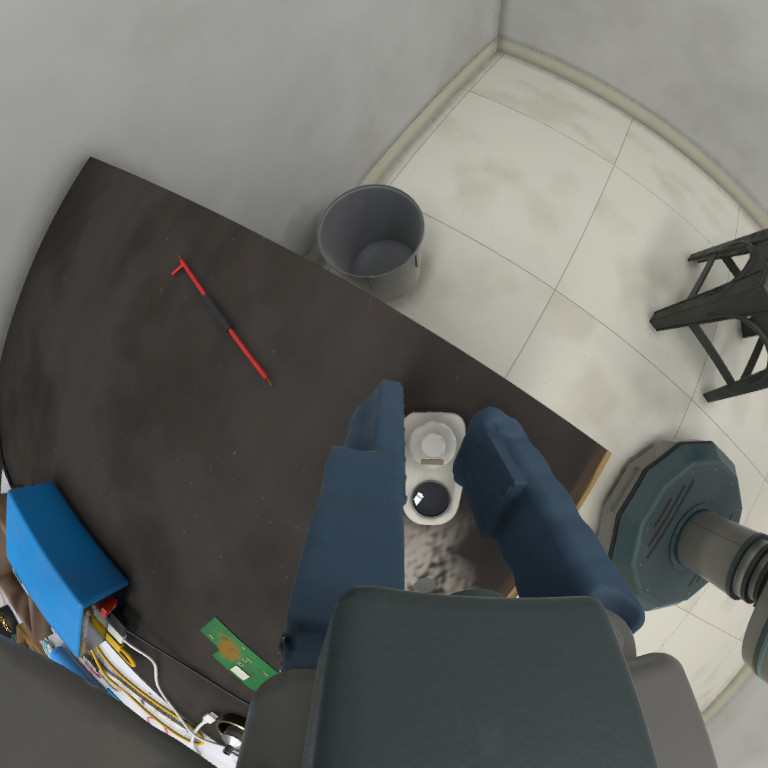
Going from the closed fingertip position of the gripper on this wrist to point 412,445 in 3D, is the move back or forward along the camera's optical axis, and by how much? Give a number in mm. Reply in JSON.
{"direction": "forward", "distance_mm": 33}

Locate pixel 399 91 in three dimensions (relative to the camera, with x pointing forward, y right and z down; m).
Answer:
(0.742, 0.043, -0.820)

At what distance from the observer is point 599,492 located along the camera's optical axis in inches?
34.02

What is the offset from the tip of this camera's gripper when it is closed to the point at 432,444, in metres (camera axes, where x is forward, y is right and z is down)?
(0.028, 0.020, 0.017)

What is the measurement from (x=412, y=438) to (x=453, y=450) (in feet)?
0.074

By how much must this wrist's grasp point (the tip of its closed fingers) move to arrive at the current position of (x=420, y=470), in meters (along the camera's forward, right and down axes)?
(0.037, 0.015, 0.033)

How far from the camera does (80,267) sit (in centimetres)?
24.4

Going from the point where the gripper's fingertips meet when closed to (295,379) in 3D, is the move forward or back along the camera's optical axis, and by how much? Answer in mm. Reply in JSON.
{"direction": "forward", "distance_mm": 55}

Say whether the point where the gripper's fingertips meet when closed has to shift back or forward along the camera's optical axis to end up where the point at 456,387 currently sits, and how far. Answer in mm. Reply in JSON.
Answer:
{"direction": "forward", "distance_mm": 42}

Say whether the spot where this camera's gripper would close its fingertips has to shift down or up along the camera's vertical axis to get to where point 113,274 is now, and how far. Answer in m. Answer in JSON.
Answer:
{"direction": "up", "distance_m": 0.111}

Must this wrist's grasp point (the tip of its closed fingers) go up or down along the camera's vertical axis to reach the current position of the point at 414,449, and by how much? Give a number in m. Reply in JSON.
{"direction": "down", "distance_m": 0.021}

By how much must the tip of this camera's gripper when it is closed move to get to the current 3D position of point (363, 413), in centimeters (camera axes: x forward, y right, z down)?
(-2.1, -1.3, -0.3)

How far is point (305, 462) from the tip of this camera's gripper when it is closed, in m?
0.080

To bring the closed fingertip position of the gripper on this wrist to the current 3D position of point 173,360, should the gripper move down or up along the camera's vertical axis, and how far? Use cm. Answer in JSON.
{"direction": "up", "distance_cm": 3.1}

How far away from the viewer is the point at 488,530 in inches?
4.36

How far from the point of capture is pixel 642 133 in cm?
86.6

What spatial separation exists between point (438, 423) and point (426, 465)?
23mm

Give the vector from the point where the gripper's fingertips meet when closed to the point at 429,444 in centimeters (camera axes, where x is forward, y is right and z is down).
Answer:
(2.8, 1.8, 1.7)

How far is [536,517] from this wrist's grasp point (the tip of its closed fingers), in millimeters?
74

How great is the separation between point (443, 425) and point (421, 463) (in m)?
0.023
